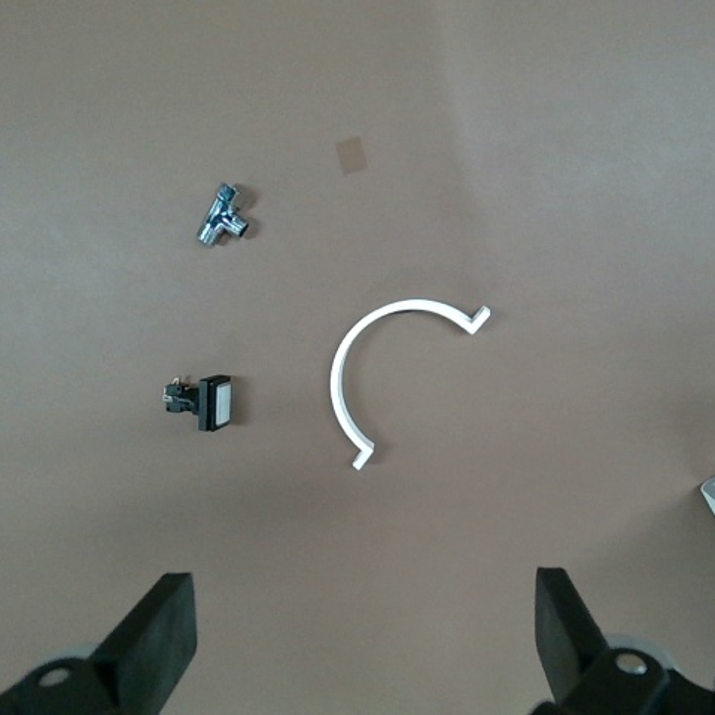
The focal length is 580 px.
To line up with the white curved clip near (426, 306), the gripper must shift right.
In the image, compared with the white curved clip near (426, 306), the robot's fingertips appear lower.
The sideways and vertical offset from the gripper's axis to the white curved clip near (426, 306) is 3 centimeters to the right and 8 centimeters up.
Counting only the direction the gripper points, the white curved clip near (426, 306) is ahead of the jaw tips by 39 centimeters.
